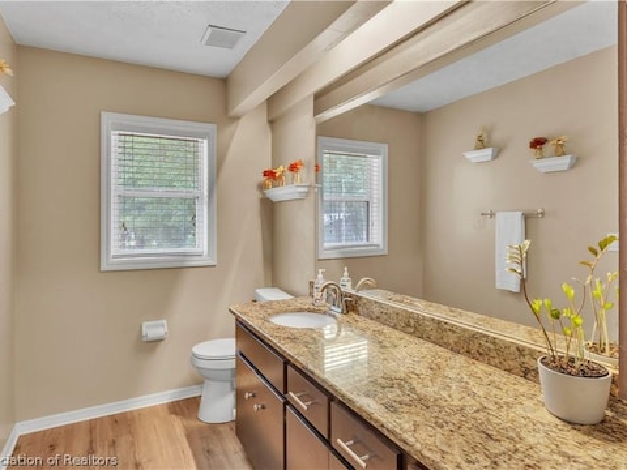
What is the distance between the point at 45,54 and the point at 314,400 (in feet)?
9.48

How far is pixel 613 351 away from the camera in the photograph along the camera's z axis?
118 cm

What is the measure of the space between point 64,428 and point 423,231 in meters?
2.77

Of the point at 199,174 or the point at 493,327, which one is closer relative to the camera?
the point at 493,327

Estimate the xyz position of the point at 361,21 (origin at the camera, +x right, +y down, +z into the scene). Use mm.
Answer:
(212, -950, 1799)

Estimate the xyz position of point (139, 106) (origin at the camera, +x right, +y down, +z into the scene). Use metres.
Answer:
(-1.31, -0.97, 3.05)

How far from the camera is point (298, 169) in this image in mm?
2874

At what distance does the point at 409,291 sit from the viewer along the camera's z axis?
1946 millimetres

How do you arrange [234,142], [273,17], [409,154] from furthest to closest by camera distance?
[234,142]
[273,17]
[409,154]

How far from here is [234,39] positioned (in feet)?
8.55

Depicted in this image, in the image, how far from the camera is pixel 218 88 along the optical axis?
331cm

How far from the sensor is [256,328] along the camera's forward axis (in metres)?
2.02

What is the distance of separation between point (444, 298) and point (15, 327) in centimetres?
276

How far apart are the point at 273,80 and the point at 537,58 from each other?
5.14 feet

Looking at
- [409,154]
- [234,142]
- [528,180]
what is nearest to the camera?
[528,180]

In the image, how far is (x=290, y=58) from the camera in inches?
86.6

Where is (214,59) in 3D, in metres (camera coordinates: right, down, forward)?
(-0.71, -1.27, 2.93)

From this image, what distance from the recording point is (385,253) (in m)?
2.11

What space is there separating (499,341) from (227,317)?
242 cm

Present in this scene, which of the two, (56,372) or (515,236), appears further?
(56,372)

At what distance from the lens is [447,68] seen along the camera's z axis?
169 cm

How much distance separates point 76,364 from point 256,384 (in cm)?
167
